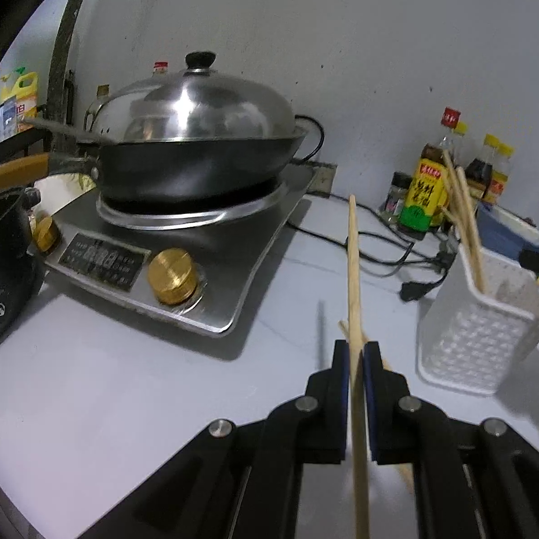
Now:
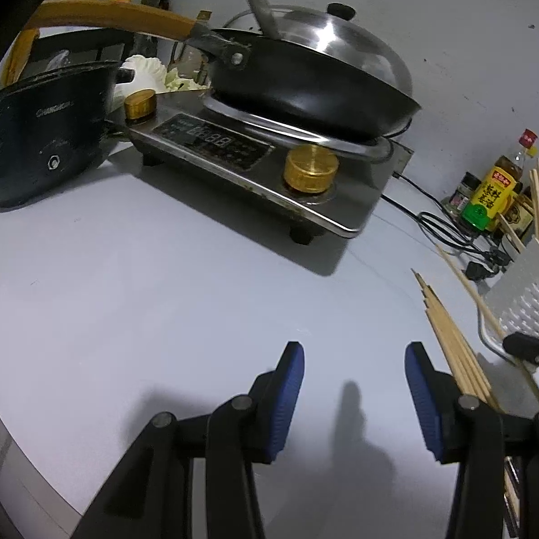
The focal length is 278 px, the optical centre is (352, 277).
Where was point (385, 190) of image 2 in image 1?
[307, 224]
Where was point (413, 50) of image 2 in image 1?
[307, 60]
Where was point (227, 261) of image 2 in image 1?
[146, 371]
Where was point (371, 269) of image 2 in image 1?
[282, 335]
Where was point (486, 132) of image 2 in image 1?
[407, 122]
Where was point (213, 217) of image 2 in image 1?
[131, 325]
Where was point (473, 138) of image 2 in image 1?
[395, 133]
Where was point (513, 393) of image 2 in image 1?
hidden
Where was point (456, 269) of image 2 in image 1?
[389, 296]
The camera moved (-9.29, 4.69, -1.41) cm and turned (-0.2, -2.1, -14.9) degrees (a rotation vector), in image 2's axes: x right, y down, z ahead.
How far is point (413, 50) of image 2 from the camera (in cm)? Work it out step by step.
Match in image 1: (307, 60)
Lens distortion: too large to triangulate
Estimated depth ~ 44.6 cm
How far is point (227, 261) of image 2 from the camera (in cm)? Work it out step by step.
Match in image 1: (146, 371)
Lens distortion: too large to triangulate
Estimated depth ~ 20.9 cm
